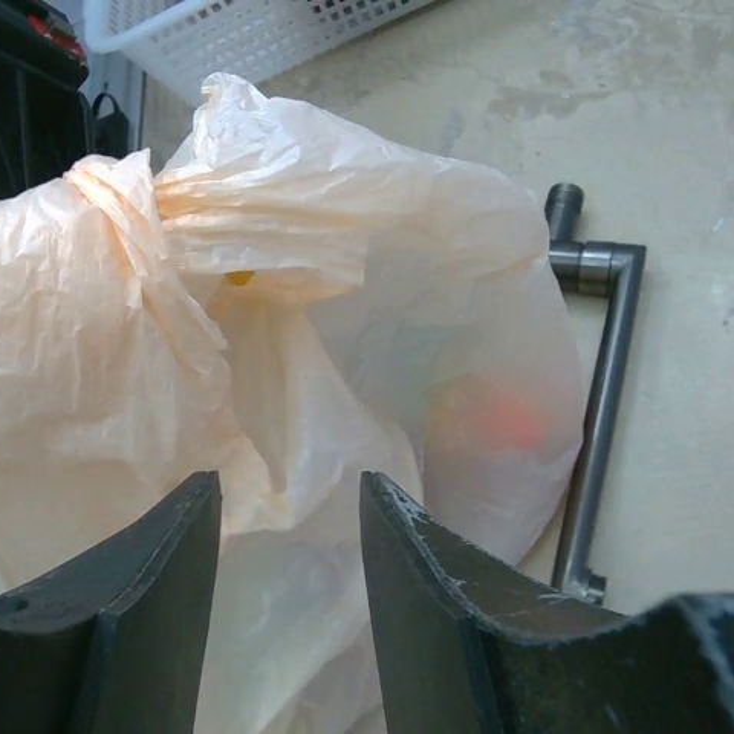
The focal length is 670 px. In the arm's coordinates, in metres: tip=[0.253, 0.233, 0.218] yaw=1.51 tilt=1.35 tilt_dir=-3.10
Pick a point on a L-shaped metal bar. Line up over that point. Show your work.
L-shaped metal bar: pixel (595, 266)
Spot straight below the gripper: (463, 627)
Offset right in the image ≈ 0.094 m
Offset up in the image ≈ 0.166 m
Image right, in the arm's axes = (cos(yaw), sin(yaw)) = (cos(1.51), sin(1.51)) = (0.061, 0.998)
Image up, in the arm's axes = (-sin(yaw), cos(yaw)) = (-0.998, 0.061)
Move = offset right * image right + offset up * image up = 0.094 * (0.061, 0.998) + 0.166 * (-0.998, 0.061) = (-0.160, 0.104) m
Goal = tip + move = (0.253, 0.233) + (-0.160, 0.104) = (0.093, 0.337) m
Length of the move = sqrt((-0.160)^2 + 0.104^2) = 0.191 m
Already lined up (within 0.02 m)? 0.191 >= 0.02, so no
